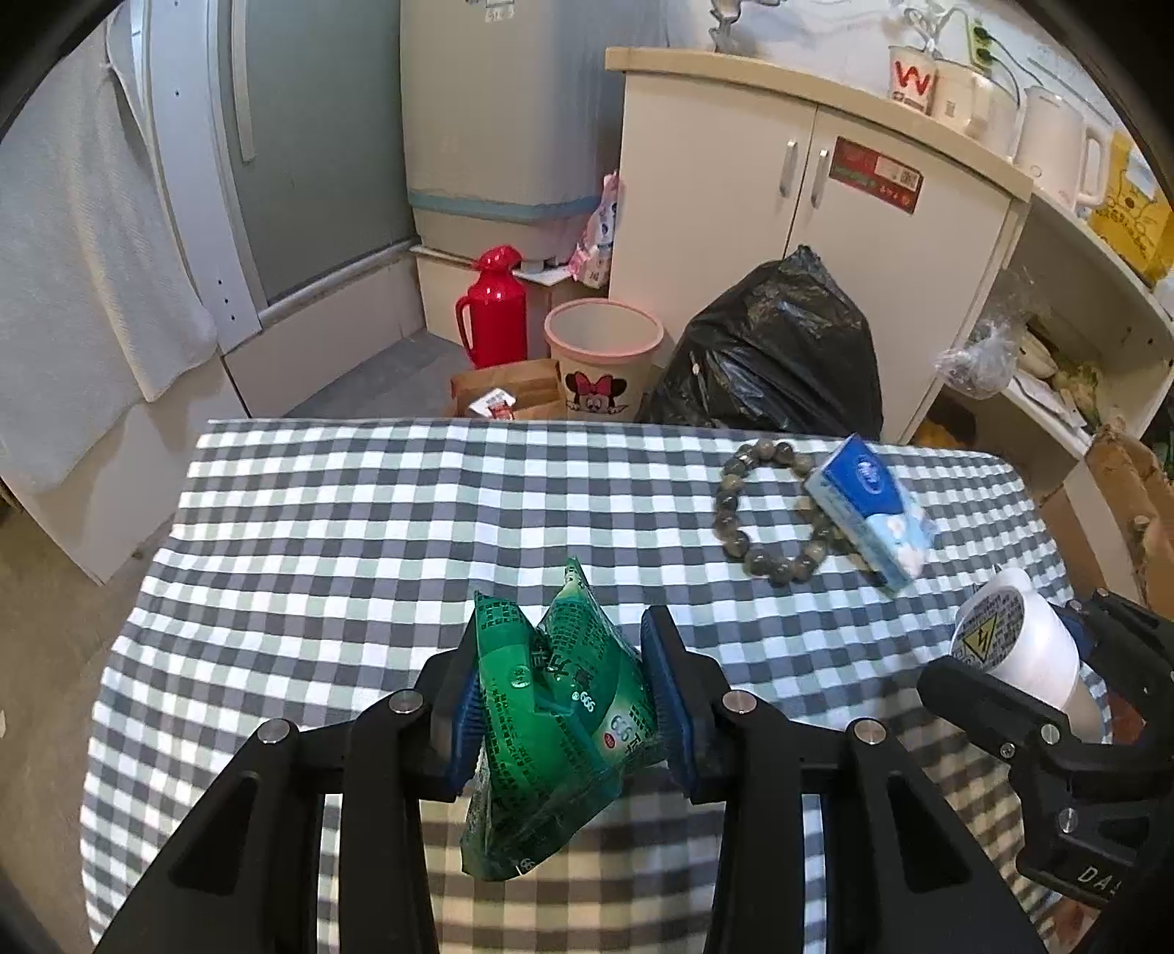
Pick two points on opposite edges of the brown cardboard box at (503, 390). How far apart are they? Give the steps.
True size ~ 17.3 cm
Edges: (450, 392), (560, 388)
Size in pixels = sqrt((560 - 450)**2 + (392 - 388)**2) = 110 px
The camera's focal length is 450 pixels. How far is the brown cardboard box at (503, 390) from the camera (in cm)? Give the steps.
Depth = focal length * true size / size in pixels = 450 * 17.3 / 110 = 70.8 cm
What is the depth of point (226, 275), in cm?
67.5
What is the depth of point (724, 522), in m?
0.197
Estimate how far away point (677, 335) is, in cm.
87.7
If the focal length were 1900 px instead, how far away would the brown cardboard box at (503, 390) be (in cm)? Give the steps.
Depth = focal length * true size / size in pixels = 1900 * 17.3 / 110 = 298.8 cm
